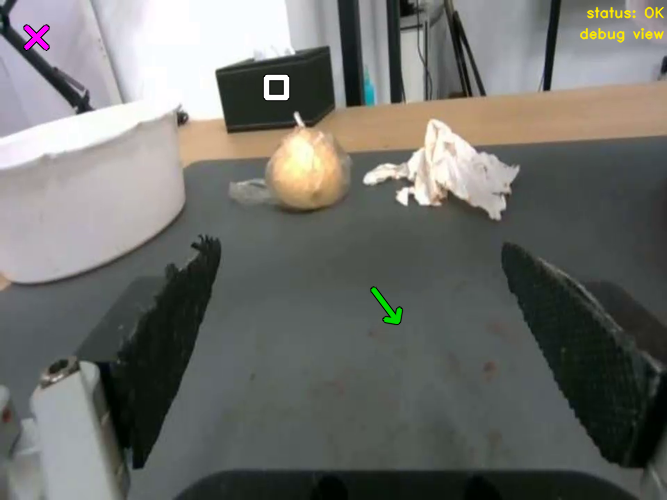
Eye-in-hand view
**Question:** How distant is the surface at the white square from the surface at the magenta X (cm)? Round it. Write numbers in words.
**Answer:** Seventy-seven centimetres

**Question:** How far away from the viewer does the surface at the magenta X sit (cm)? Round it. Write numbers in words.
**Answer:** Ninety-one centimetres

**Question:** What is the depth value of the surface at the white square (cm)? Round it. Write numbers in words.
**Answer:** Sixty-three centimetres

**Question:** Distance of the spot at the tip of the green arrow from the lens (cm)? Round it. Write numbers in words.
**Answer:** Twenty-two centimetres

